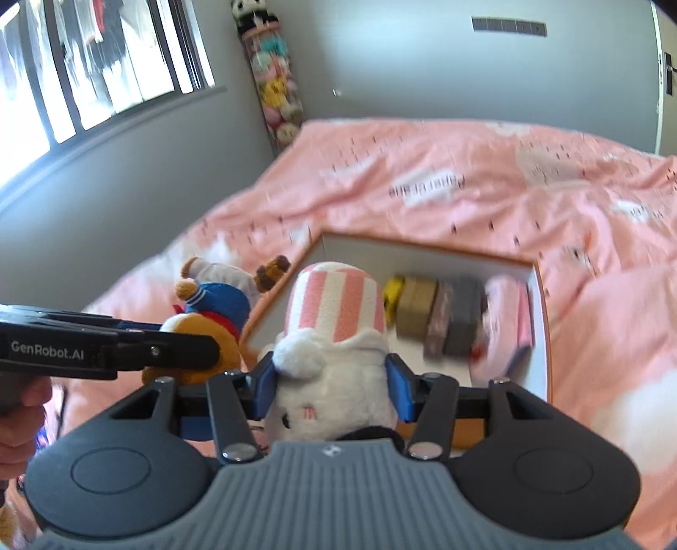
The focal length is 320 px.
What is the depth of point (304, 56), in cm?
169.9
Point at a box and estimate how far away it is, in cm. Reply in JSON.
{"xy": [384, 258], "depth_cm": 43.3}
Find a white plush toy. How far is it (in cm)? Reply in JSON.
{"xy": [330, 352], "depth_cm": 13.2}
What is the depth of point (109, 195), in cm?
112.9
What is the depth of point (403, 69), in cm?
155.7
